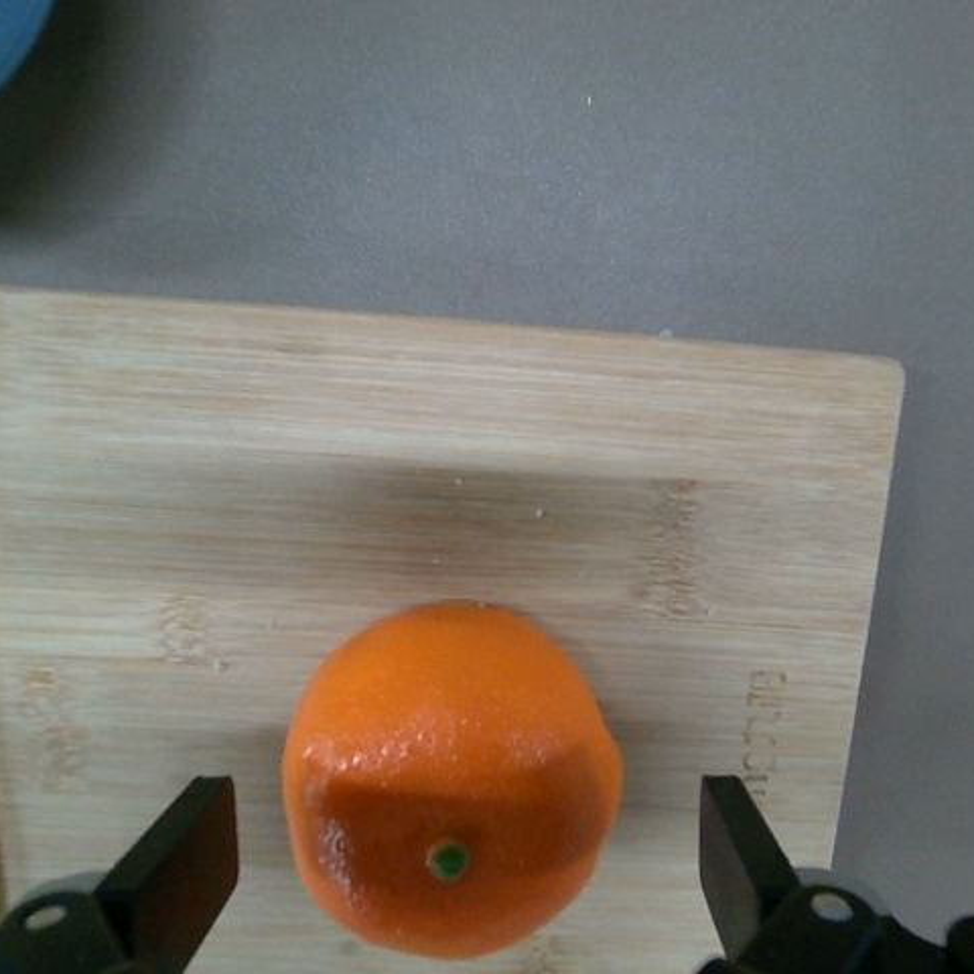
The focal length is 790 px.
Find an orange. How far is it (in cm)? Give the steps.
Location: (451, 776)
Edge pixels: (294, 859), (599, 706)
Size in the image = sqrt((599 - 294)^2 + (859 - 706)^2) = 341 px
Actual size: about 7.2 cm
Depth = focal length * actual size / size in the image = 790 * 7.2 / 341 = 16.7 cm
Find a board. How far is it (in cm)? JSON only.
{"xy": [676, 510], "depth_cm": 19.9}
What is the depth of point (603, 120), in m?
0.197
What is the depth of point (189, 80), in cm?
19.0
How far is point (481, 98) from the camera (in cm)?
19.5
